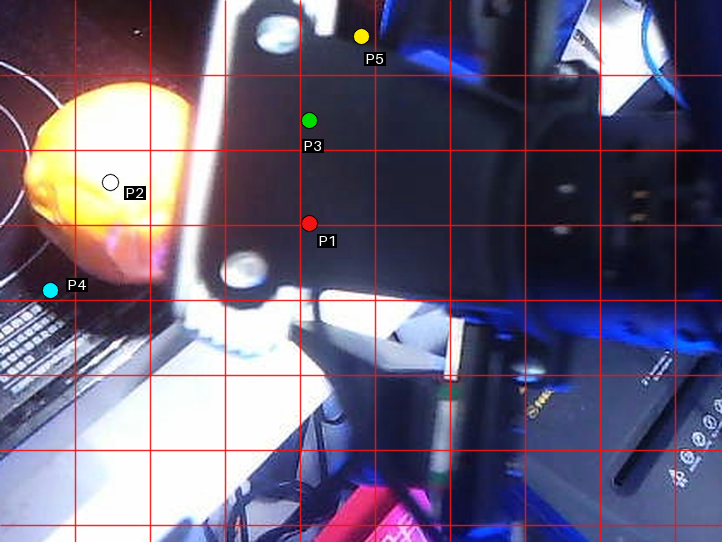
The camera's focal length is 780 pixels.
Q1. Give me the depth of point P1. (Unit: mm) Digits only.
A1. 150

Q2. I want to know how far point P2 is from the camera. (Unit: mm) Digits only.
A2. 287

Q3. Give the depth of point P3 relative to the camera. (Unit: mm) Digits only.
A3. 148

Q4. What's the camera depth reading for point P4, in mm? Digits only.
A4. 334

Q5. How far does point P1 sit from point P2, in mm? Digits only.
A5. 160

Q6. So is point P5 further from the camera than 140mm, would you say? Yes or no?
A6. Yes

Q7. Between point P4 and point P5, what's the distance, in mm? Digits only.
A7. 165

